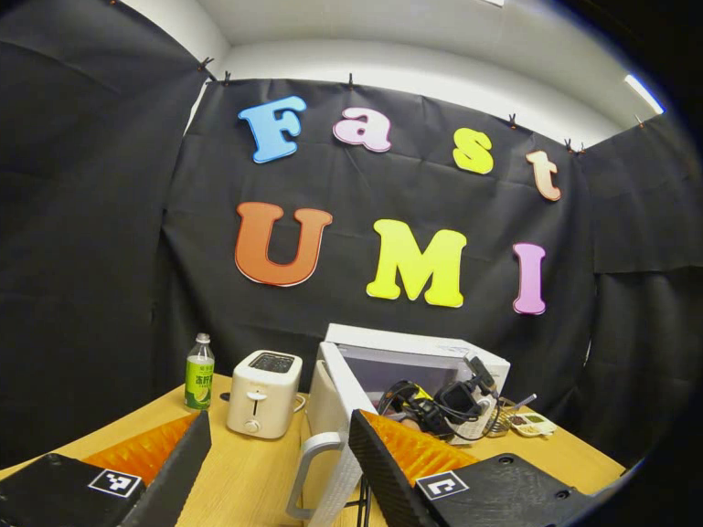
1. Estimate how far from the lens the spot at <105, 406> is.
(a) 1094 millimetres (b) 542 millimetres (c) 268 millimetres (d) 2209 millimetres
(b)
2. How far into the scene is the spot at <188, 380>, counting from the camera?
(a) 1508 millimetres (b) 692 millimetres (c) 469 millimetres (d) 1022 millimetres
(c)
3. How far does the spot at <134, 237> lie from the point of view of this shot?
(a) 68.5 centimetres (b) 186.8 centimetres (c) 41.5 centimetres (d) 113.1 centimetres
(a)
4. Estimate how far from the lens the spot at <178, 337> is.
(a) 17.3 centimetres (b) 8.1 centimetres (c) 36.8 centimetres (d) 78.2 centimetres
(d)
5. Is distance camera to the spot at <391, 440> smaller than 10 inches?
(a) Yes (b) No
(a)
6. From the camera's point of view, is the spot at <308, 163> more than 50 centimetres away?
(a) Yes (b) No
(a)
